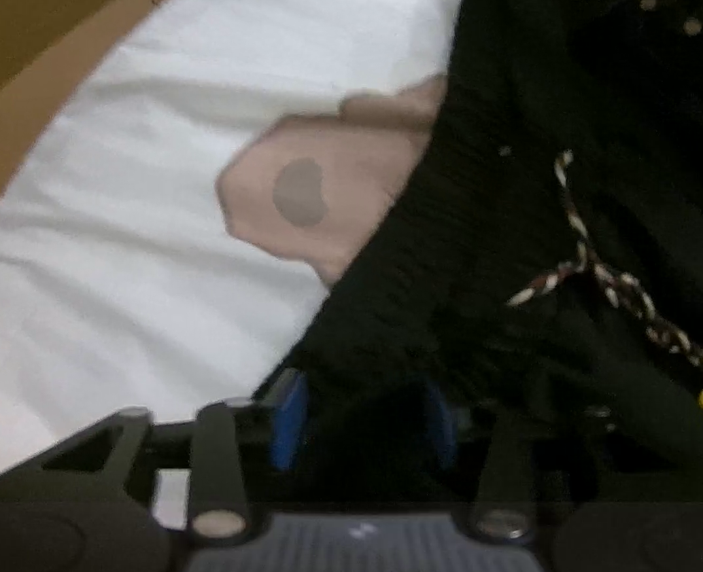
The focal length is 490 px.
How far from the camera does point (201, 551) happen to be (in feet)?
0.174

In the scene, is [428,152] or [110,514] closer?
[110,514]

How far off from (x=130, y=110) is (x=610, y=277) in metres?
0.230

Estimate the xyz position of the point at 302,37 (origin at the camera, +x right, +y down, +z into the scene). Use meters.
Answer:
(-0.025, -0.121, 0.216)

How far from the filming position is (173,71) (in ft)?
0.701

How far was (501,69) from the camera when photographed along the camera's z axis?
0.623 ft

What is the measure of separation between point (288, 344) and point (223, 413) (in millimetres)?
94

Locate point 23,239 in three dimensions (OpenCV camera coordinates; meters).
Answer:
(-0.162, -0.020, 0.201)

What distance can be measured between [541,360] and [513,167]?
0.255 feet

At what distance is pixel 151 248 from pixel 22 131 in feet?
0.503

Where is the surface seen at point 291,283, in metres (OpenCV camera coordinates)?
(-0.024, -0.001, 0.194)

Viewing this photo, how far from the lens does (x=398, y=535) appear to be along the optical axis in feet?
0.188

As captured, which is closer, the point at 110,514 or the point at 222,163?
the point at 110,514

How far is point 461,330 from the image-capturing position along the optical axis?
17.4 cm

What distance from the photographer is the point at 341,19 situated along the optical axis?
0.218 meters

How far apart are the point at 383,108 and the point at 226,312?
11.1cm

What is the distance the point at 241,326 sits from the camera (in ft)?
0.629

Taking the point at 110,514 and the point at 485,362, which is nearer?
the point at 110,514

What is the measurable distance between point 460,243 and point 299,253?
0.064 meters

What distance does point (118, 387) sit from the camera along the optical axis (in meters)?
0.187

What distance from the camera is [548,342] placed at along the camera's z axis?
6.64 inches
